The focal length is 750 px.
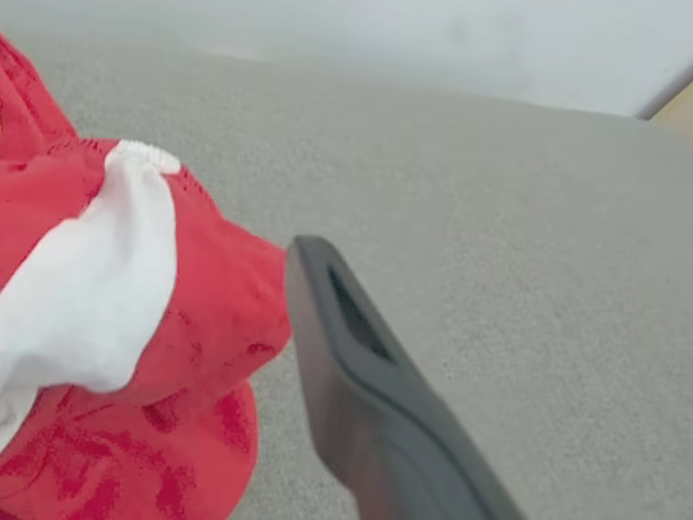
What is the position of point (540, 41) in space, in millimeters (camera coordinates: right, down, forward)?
(215, -252, 909)

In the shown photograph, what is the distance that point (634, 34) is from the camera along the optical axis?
0.97 metres

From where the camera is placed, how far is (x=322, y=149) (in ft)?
1.48

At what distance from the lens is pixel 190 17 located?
682 millimetres

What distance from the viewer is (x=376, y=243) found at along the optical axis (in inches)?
16.55

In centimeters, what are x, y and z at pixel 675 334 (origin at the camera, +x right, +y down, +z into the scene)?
(19.7, 4.5, 52.3)

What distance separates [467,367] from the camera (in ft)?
1.31

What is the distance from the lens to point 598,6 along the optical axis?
2.960 ft

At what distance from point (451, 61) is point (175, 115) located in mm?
541

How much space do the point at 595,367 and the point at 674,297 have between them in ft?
0.40

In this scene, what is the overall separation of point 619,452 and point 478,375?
0.284ft

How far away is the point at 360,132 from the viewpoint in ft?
1.57

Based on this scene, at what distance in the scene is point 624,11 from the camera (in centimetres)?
92.7

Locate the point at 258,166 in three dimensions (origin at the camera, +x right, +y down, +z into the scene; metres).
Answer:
(-0.049, -0.053, 0.414)

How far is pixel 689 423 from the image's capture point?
1.555 feet
